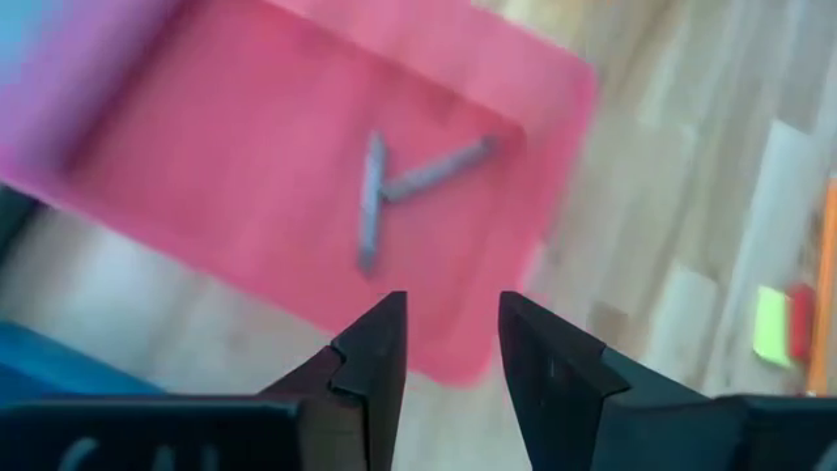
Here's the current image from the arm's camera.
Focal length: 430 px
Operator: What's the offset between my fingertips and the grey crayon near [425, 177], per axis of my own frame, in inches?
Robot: Estimate: 0.3 inches left, 0.0 inches up and 6.7 inches forward.
